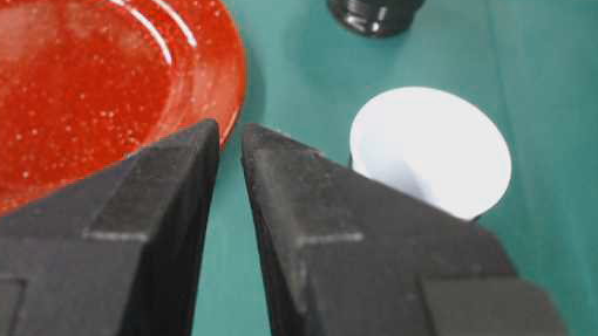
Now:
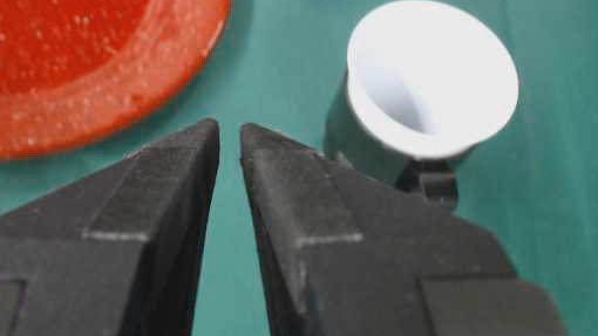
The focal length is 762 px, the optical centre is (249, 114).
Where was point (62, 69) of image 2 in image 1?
[90, 160]
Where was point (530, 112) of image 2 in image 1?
[530, 189]
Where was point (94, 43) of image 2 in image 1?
[119, 135]
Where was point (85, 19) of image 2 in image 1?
[110, 113]
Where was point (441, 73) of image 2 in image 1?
[440, 154]
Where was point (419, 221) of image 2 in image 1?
on the gripper
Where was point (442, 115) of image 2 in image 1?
[444, 193]
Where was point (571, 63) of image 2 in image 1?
[568, 141]
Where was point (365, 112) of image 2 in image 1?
hidden
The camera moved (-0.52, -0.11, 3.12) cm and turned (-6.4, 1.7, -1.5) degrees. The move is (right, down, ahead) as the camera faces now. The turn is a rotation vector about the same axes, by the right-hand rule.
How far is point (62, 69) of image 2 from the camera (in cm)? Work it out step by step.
In image 1: (90, 160)
Lens distortion: small
Without the rotation = (90, 160) rotated by (6.4, -1.7, 1.5) degrees = (66, 70)
Parallax in x = 66 - 62 = 4 px, too small to triangulate
Depth ≈ 41.7 cm
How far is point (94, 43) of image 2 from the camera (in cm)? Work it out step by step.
In image 1: (119, 135)
Lens distortion: small
Without the rotation = (119, 135) rotated by (6.4, -1.7, 1.5) degrees = (96, 46)
Parallax in y = 46 - 43 = 3 px, too small to triangulate
Depth ≈ 42.9 cm
